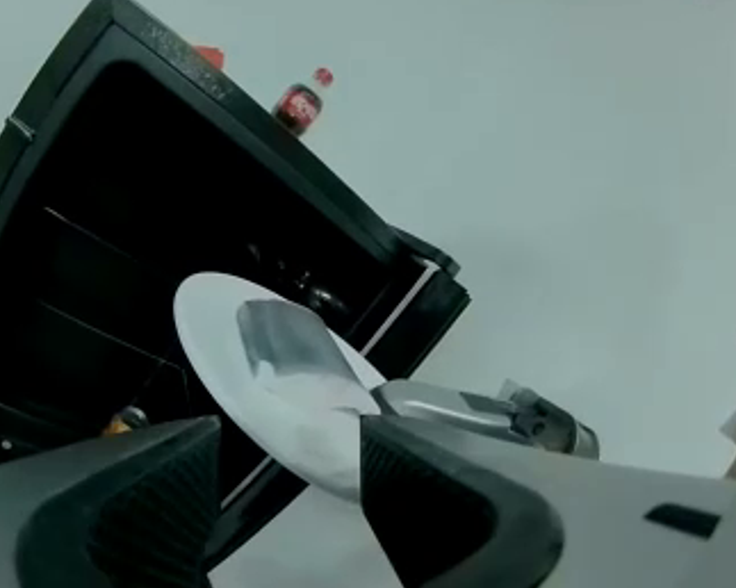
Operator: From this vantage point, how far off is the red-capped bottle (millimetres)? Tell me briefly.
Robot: Close to 421 mm.
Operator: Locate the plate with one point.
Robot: x=244, y=363
